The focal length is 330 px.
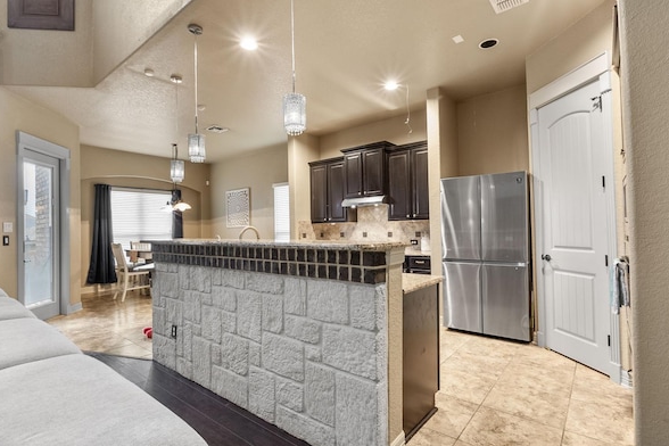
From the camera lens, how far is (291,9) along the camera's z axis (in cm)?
265

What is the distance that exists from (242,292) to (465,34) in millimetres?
2969

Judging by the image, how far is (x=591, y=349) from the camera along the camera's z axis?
282cm

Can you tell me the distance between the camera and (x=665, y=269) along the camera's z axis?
92 cm

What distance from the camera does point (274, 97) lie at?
4399mm

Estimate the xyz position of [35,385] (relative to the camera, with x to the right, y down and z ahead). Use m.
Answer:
(-0.93, 0.50, 1.02)

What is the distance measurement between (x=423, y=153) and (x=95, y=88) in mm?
4184

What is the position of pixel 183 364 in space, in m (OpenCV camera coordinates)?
(-1.20, 1.13, 2.63)

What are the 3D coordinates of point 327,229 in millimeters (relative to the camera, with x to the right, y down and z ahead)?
(-140, 117, 6049)

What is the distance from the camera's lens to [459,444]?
184cm

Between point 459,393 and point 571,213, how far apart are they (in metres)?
1.91

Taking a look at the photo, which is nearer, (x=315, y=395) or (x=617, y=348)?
(x=315, y=395)

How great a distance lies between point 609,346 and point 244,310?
285 centimetres

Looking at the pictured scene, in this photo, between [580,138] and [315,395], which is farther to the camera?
[580,138]

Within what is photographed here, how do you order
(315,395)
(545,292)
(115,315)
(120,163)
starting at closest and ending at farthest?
(315,395), (545,292), (115,315), (120,163)

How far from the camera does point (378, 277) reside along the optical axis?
59.7 inches

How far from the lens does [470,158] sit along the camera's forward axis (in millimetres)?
4569

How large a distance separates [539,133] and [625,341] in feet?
6.54

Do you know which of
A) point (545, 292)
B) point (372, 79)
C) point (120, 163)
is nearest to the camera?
point (545, 292)

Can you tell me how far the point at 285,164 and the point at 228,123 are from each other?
1.64 meters

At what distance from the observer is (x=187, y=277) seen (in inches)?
103

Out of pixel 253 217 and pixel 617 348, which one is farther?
pixel 253 217

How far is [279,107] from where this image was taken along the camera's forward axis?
4747 mm
